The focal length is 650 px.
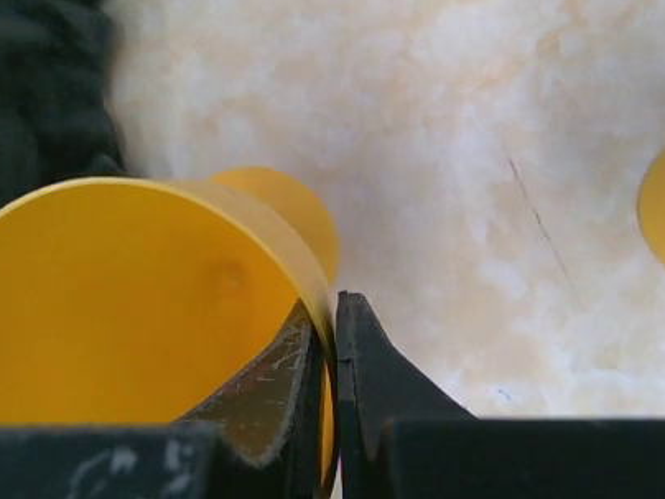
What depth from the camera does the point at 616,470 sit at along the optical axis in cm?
3.3

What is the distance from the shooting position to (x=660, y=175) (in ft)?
0.999

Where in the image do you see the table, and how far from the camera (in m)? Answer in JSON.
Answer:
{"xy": [568, 13], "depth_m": 0.330}

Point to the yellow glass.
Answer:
(99, 310)

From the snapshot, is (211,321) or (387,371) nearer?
(387,371)

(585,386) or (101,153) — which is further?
(101,153)

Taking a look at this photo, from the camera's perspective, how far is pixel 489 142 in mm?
336

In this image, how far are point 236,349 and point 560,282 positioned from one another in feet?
0.598

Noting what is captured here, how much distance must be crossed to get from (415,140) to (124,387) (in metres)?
0.218

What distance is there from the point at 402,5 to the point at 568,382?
223 millimetres

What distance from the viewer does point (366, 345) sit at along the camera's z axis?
0.108m

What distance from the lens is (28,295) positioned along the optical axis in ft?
0.526

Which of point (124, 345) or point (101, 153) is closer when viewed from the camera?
point (124, 345)

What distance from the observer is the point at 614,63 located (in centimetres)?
32.0

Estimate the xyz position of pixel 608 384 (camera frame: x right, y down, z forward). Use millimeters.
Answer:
(131, 64, 303)

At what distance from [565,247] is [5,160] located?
0.966 ft

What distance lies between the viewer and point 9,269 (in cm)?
15.3

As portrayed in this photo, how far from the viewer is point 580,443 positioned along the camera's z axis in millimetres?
34

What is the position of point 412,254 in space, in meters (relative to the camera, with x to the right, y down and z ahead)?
(0.043, 0.002, 0.342)
